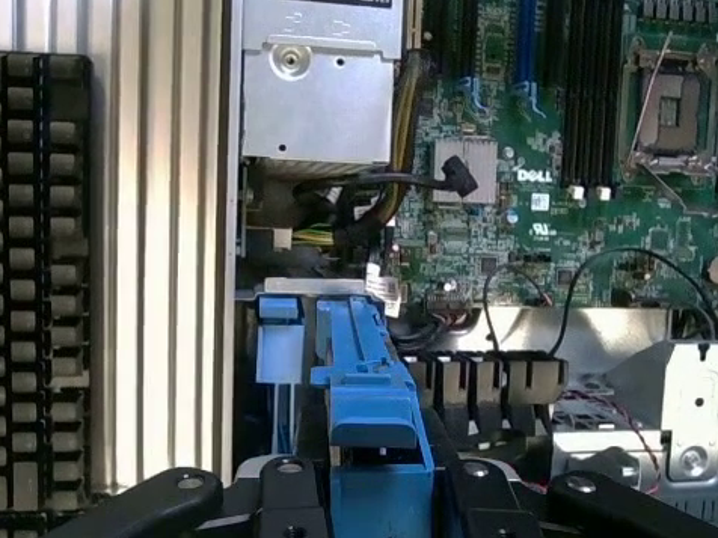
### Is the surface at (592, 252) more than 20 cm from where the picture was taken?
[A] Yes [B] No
[A] Yes

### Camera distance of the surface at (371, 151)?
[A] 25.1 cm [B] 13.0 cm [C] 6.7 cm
[A] 25.1 cm

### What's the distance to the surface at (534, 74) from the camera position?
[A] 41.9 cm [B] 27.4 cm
[A] 41.9 cm

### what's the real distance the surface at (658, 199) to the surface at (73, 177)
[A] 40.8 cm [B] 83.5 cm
[A] 40.8 cm

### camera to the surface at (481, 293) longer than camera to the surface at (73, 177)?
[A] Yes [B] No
[A] Yes

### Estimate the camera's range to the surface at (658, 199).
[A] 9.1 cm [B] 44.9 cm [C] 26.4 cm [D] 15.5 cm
[B] 44.9 cm

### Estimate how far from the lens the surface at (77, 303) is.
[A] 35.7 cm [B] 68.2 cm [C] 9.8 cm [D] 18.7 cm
[A] 35.7 cm

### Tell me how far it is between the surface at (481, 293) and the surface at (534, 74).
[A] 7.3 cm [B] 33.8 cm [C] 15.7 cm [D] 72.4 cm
[C] 15.7 cm

